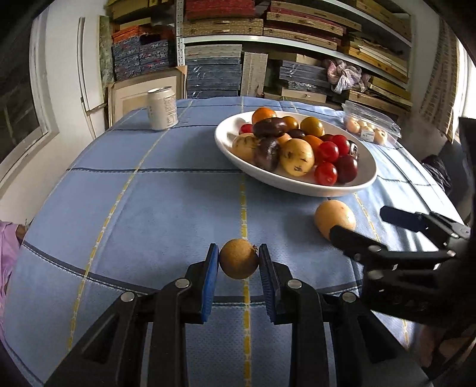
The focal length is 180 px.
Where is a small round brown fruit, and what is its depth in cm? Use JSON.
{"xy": [238, 258], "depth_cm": 11.5}
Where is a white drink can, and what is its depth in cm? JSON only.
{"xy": [162, 109], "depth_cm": 31.0}
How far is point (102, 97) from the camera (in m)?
0.949
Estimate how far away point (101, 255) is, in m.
0.143
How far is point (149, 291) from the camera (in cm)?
12.6
